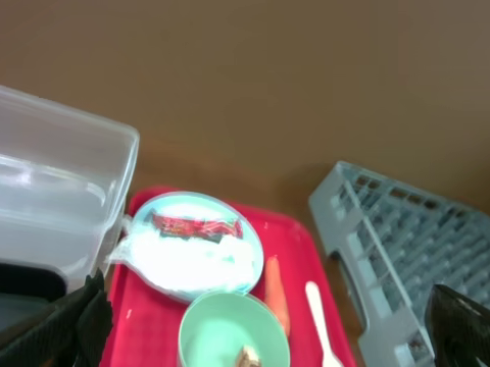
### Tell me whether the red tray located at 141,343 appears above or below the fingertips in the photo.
Below

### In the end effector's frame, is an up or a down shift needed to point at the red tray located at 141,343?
Down

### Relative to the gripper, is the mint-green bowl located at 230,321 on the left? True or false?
True

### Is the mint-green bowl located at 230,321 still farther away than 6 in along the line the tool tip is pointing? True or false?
True

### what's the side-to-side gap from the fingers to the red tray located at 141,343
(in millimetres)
128 mm to the left

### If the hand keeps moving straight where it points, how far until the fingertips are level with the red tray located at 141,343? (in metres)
0.158 m

